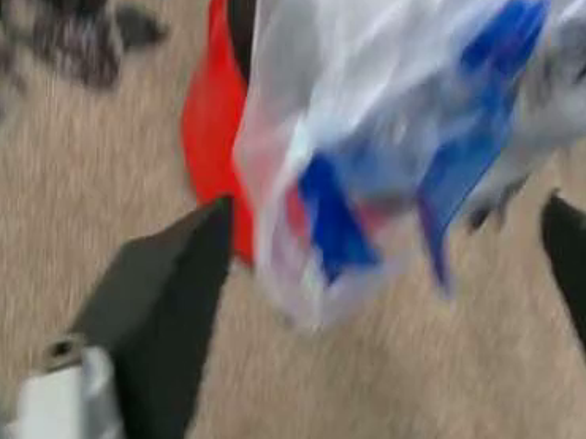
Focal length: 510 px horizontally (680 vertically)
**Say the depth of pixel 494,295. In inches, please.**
Approximately 21.7 in

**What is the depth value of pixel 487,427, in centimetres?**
Approximately 49.5 cm

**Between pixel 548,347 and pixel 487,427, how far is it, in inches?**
Approximately 5.1 in

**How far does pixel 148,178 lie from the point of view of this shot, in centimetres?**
Approximately 42.1 cm

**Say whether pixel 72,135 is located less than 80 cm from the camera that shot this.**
Yes

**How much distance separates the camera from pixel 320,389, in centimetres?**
Approximately 43.3 cm

